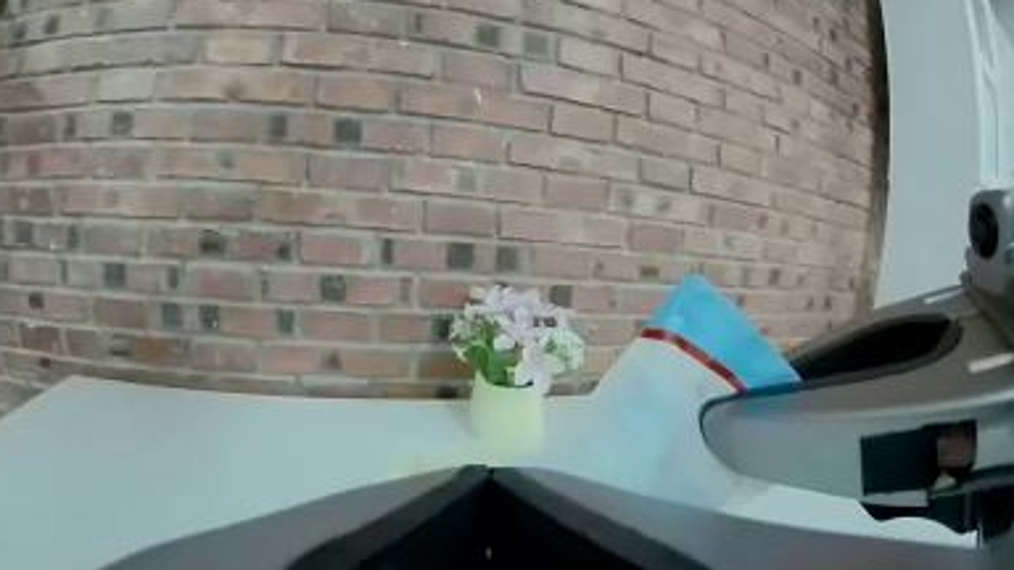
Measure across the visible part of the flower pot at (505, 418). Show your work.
Actual size ≈ 9.3 cm
Opposite edges: (471, 418), (542, 418)
Size in pixels = 542 − 471 = 71 px
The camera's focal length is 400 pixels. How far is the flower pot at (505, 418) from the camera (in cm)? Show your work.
Distance = focal length × actual size / size in pixels = 400 × 9.3 / 71 = 52.4 cm
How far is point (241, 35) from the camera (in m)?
0.470
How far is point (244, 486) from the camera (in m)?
0.349
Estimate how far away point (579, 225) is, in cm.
63.7
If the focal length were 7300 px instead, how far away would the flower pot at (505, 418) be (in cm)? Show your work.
Distance = focal length × actual size / size in pixels = 7300 × 9.3 / 71 = 956.2 cm
